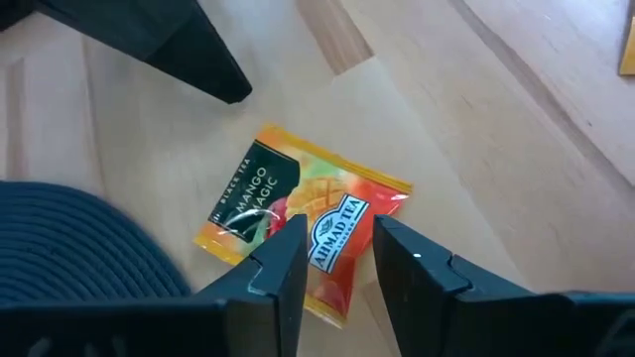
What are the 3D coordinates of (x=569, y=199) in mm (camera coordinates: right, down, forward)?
(86, 8, 109)

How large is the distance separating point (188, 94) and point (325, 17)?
0.08m

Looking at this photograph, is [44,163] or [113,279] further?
[44,163]

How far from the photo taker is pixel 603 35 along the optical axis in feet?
0.40

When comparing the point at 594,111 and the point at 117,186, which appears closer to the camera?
the point at 594,111

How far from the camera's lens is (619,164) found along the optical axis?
107 millimetres

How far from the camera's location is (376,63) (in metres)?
0.14

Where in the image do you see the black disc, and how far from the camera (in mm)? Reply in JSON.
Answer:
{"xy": [68, 252], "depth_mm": 159}

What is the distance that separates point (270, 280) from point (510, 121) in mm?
109

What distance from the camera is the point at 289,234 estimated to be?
87mm

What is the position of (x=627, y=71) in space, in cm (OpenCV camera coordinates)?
(11.2, -3.7, 11.5)

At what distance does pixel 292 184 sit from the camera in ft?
0.45

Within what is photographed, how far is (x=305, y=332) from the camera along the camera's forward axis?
120mm

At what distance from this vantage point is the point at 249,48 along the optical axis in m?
0.17

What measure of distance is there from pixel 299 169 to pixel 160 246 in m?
0.07

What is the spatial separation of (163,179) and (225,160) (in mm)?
35

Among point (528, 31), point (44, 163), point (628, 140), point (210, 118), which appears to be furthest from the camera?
point (44, 163)

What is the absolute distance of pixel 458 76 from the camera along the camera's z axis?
0.13 m
